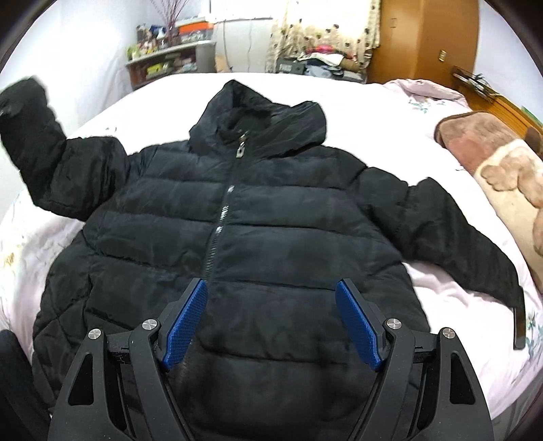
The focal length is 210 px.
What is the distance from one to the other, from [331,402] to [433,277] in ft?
0.695

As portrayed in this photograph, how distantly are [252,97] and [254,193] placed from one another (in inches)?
13.03

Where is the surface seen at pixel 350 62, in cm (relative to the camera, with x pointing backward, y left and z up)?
(-116.1, -63.8, 130.7)

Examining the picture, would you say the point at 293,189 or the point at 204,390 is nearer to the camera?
the point at 204,390

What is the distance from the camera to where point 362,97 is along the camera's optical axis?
0.704 metres

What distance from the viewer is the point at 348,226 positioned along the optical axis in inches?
9.68

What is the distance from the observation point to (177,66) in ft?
4.011

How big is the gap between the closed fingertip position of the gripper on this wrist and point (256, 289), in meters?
0.063

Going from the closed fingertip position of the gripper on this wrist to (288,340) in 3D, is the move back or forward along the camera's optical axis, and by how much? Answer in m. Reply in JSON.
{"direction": "forward", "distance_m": 0.026}

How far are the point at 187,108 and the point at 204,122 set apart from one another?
0.843 feet

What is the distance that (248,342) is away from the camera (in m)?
0.153

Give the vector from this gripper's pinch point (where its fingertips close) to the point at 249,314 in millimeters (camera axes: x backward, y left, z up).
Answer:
(-40, 18, -38)

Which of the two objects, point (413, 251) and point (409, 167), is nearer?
point (413, 251)

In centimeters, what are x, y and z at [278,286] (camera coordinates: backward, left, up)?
(-19.1, -0.8, -5.5)

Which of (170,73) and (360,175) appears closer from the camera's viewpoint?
(360,175)

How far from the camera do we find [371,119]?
1.748 feet

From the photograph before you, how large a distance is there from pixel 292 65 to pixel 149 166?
1.560 meters

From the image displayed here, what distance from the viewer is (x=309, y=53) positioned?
3.932ft

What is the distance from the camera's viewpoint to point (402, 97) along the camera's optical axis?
2.620ft

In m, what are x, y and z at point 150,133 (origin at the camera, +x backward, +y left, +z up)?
(-0.435, 0.307, 0.245)

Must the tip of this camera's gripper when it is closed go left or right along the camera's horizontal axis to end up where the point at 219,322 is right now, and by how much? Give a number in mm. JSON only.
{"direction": "left", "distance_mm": 45}

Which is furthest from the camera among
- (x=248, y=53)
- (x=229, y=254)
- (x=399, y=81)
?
(x=248, y=53)

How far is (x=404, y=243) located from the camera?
231 millimetres

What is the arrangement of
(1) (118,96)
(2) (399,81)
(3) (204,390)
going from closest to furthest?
(3) (204,390) → (2) (399,81) → (1) (118,96)

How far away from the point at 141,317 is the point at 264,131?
33.7cm

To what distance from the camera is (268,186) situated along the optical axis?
0.965 ft

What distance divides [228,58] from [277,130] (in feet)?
5.892
